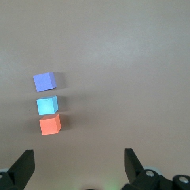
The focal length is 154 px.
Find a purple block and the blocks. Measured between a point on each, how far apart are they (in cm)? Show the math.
Purple block: at (44, 81), depth ≈ 55.2 cm
Blocks: at (49, 125), depth ≈ 58.9 cm
Offset in the image plane ≈ 16.5 cm
Depth offset = 58.9 - 55.2 = 3.7 cm
Distance = sqrt(offset in the image plane^2 + depth offset^2) = sqrt(16.5^2 + 3.7^2) = 16.9 cm
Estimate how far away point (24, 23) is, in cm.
57.7
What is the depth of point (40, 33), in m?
0.582
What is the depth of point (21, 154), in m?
0.685
